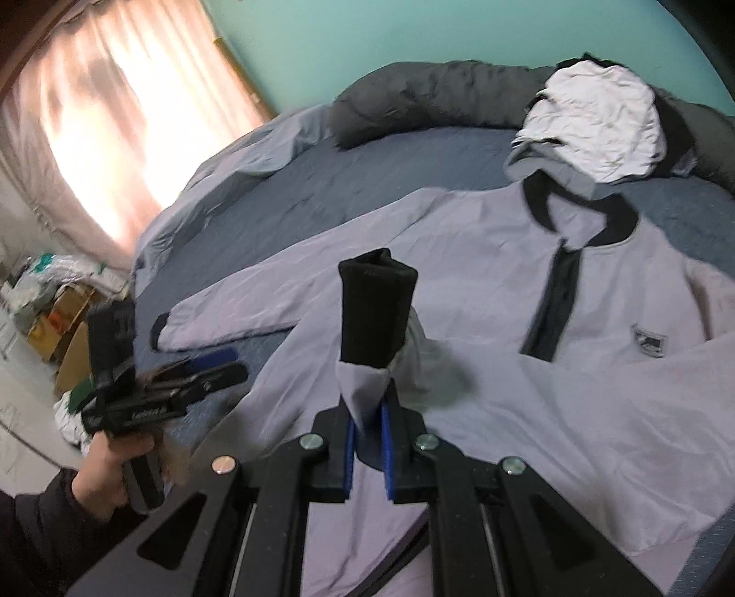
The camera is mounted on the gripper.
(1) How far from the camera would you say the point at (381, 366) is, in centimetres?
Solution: 9.8
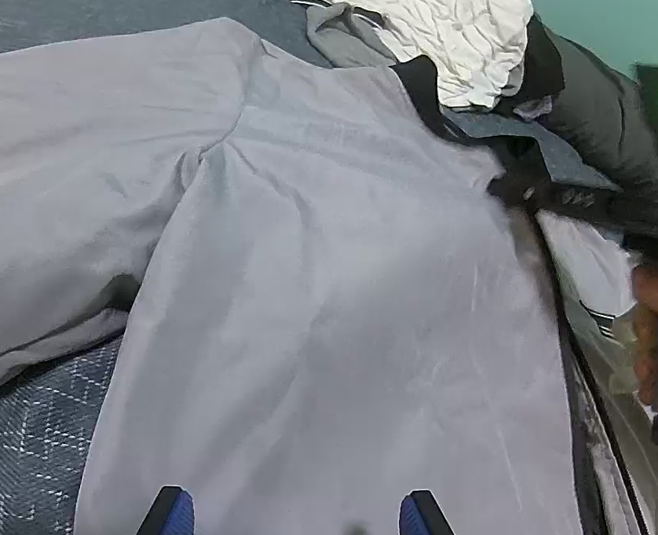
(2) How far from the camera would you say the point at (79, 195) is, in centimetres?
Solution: 12.8
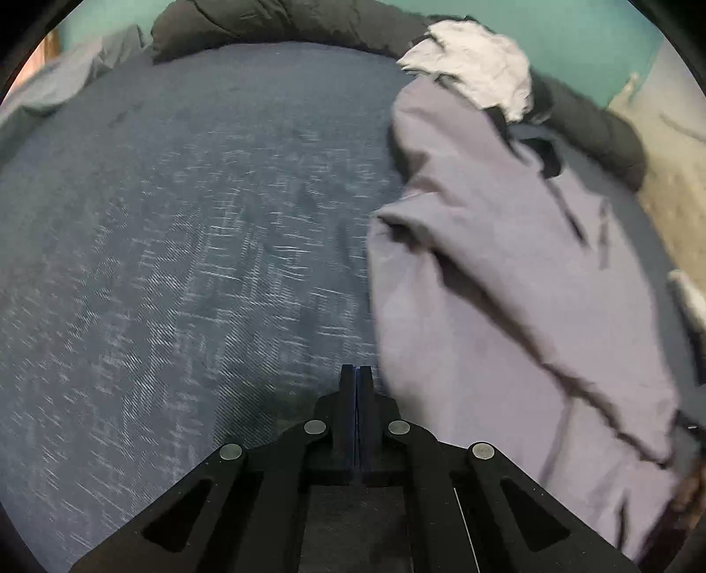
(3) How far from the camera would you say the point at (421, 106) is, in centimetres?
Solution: 20.5
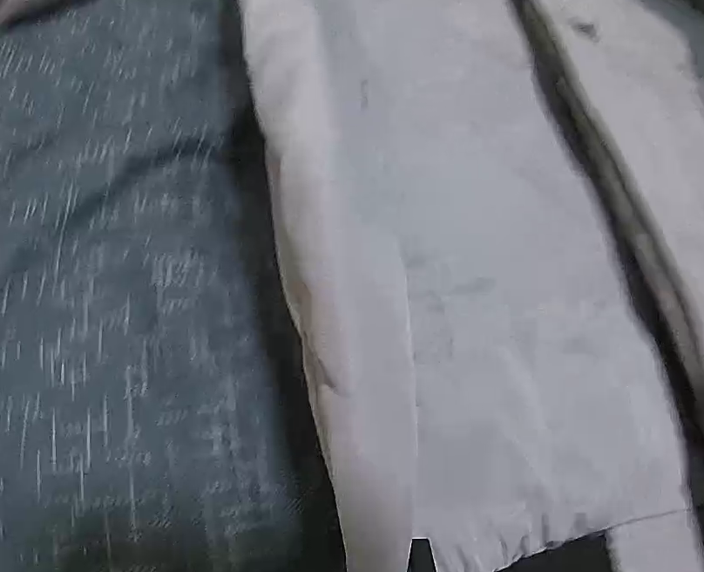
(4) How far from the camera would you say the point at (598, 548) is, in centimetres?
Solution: 16.7
